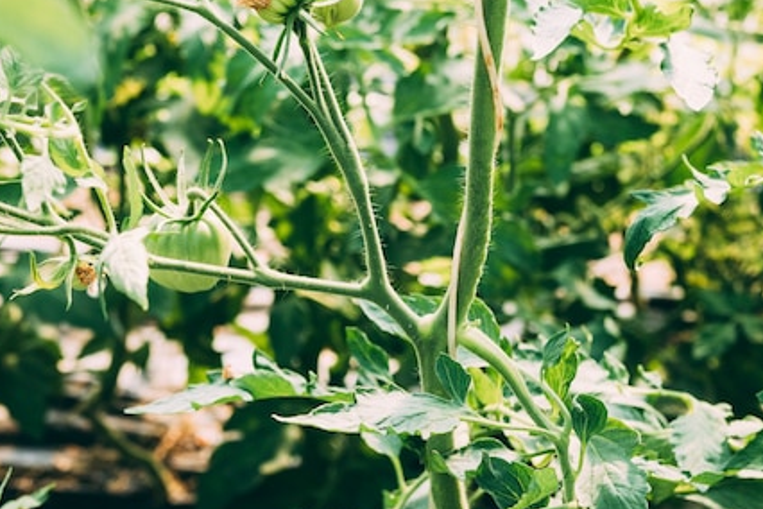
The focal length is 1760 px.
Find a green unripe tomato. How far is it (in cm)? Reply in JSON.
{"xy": [188, 250], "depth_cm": 69.7}
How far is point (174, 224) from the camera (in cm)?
69.5
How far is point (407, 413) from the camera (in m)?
0.696
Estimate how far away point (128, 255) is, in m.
0.618
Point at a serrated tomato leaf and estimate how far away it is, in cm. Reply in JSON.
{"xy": [385, 414], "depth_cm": 69.4}
